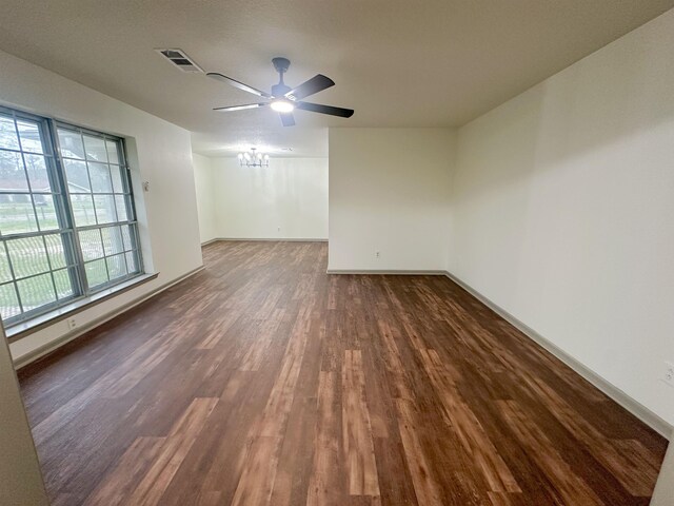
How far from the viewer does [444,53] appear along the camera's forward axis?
219 cm

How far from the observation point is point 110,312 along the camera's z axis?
333cm

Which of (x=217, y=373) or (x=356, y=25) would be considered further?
(x=217, y=373)

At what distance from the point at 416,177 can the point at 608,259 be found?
3.22 metres

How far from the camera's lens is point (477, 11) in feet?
5.54

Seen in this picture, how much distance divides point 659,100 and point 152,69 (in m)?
3.94

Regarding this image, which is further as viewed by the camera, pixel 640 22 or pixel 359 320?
pixel 359 320

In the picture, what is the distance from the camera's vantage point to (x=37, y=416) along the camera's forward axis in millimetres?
1872

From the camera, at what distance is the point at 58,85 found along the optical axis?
2.68 metres

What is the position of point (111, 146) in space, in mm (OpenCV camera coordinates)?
(-3022, -1430, 3643)

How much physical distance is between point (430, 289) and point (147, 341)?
387 cm

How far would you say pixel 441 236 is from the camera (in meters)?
5.12

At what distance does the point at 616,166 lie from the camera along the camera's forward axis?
80.6 inches

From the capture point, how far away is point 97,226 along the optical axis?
3.36 m

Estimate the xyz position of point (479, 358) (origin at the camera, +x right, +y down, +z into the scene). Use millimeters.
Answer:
(1341, 994, 2559)

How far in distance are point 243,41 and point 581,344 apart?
3681mm

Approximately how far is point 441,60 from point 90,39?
275 centimetres

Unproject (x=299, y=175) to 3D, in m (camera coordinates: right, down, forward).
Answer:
(-1.14, -2.36, 8.30)

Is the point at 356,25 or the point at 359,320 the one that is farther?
the point at 359,320

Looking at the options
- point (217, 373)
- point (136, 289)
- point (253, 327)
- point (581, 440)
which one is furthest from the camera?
point (136, 289)

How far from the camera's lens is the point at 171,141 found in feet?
15.0

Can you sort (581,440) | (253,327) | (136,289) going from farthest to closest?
1. (136,289)
2. (253,327)
3. (581,440)

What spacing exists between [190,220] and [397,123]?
4124mm
